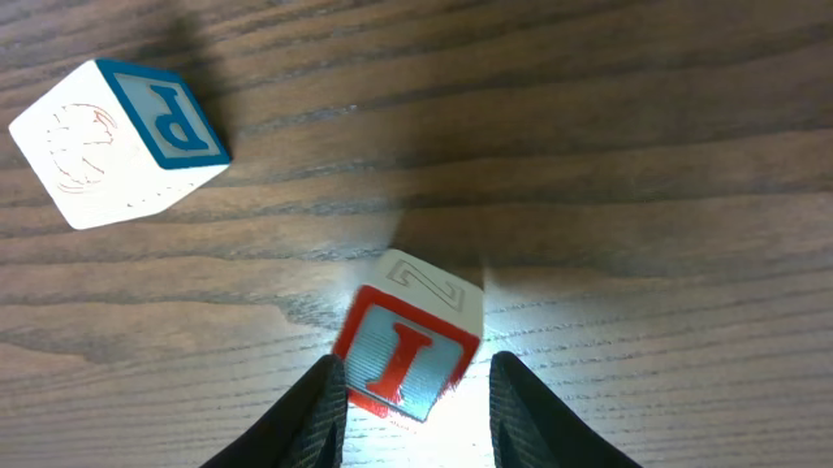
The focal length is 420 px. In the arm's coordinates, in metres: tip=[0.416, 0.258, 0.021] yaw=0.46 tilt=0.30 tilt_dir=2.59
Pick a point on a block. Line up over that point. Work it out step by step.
Block: pixel (117, 141)
Going straight down, the gripper lands at: (411, 386)
Error right in the picture ≈ -0.067 m
Error up in the picture ≈ 0.054 m
Picture right, in the arm's axes = (cos(yaw), sin(yaw)) = (cos(0.46), sin(0.46)) = (0.896, 0.444)
Picture up, in the arm's axes = (-sin(yaw), cos(yaw)) = (-0.444, 0.896)
Move = error right * picture right + error up * picture up = -0.067 * (0.896, 0.444) + 0.054 * (-0.444, 0.896) = (-0.084, 0.019) m
New position = tip + move = (0.416, 0.258) + (-0.084, 0.019) = (0.332, 0.277) m
Distance to move = sqrt((-0.084)^2 + 0.019^2) = 0.086 m
Lined up already (within 0.02 m)? 0.086 >= 0.02, so no
